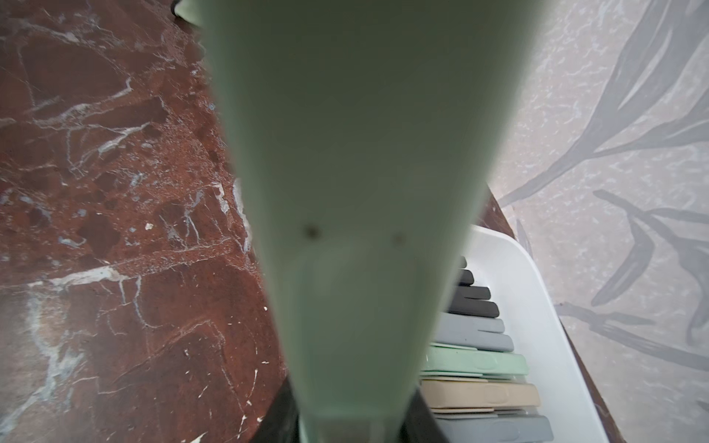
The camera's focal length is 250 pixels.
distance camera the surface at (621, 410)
About 37.7 centimeters.
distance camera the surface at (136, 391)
About 17.5 centimeters.
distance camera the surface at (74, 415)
About 15.9 centimeters.
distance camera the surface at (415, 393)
About 7.2 centimeters.
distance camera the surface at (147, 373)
About 18.2 centimeters.
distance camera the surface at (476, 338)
About 28.5 centimeters.
